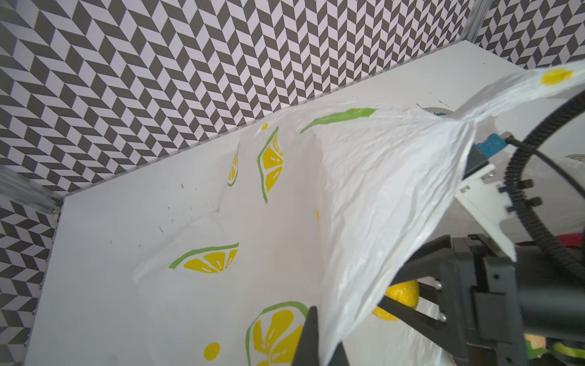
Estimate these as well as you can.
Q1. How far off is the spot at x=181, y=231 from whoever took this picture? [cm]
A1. around 36.1 cm

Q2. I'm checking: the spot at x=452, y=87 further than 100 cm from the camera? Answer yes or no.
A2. no

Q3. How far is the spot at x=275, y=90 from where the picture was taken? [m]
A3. around 0.541 m

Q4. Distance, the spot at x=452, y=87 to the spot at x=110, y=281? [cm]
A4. around 80.1 cm

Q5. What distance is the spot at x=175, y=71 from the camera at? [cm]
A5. around 41.4 cm

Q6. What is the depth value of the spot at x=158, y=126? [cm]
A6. around 45.9 cm

